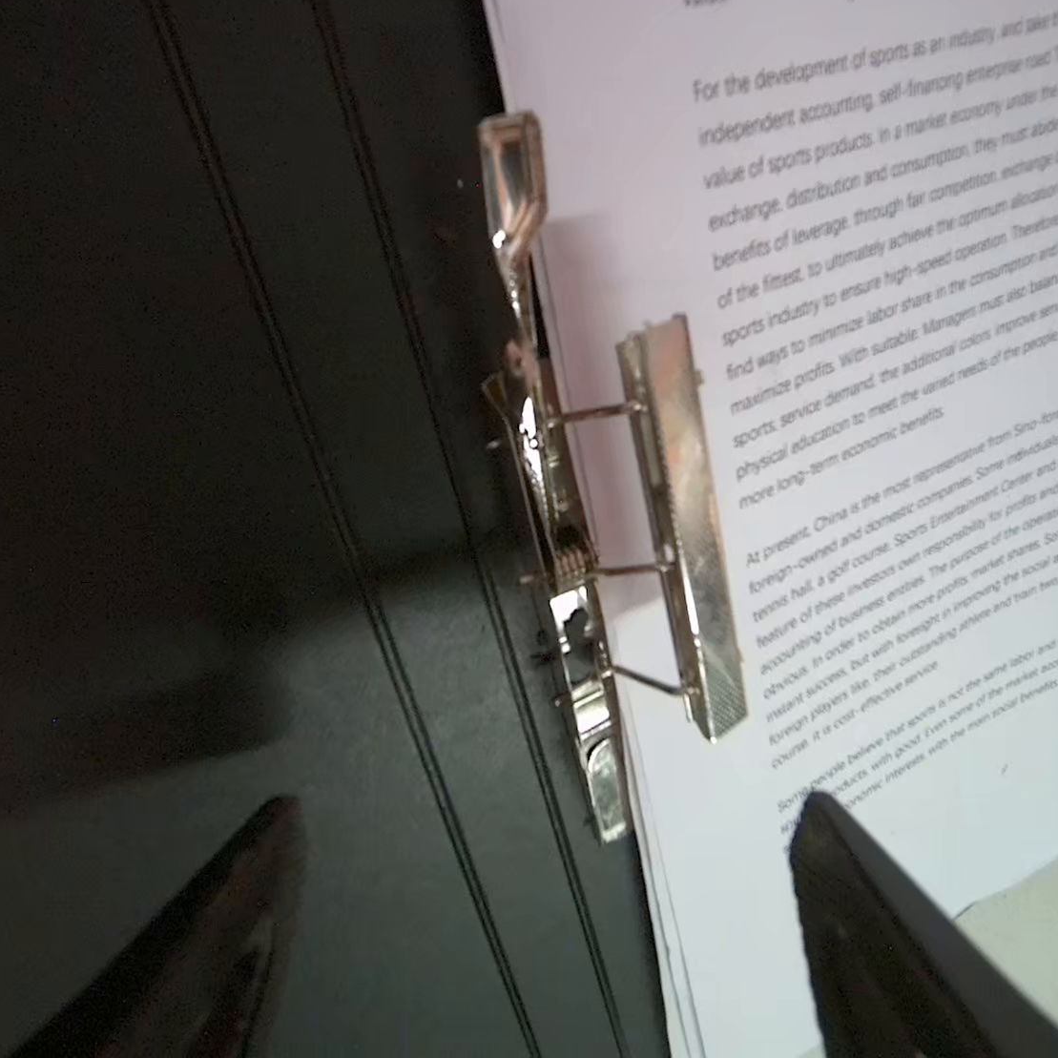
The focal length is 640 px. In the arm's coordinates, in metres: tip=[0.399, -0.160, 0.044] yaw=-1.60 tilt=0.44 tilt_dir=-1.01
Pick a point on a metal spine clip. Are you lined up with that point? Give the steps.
Metal spine clip: at (681, 527)
Spot straight below the gripper: (471, 733)
Gap right in the picture ≈ 0.029 m
Gap up in the picture ≈ 0.041 m
Picture right, in the arm's axes = (cos(yaw), sin(yaw)) = (cos(-1.60), sin(-1.60)) = (-0.029, -1.000)
Picture up, in the arm's axes = (-sin(yaw), cos(yaw)) = (1.000, -0.029)
Move = gap right × picture right + gap up × picture up = 0.029 × (-0.029, -1.000) + 0.041 × (1.000, -0.029) = (0.040, -0.030) m
Goal = tip + move = (0.399, -0.160) + (0.040, -0.030) = (0.439, -0.190) m
Distance to move = √(0.040² + (-0.030)²) = 0.050 m
Lined up (within 0.02 m)? 0.050 ≥ 0.02, so no
